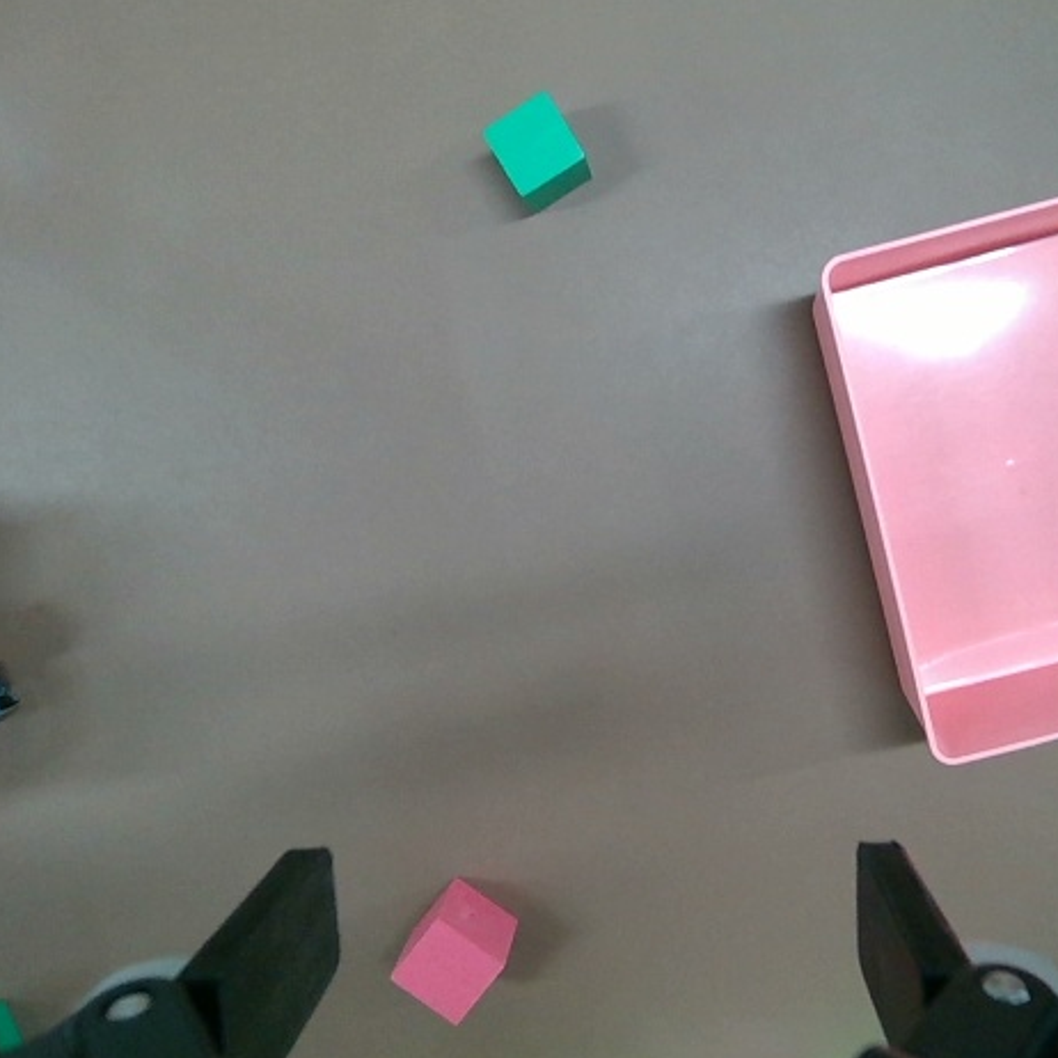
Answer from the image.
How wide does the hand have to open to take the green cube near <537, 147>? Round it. Roughly 2 inches.
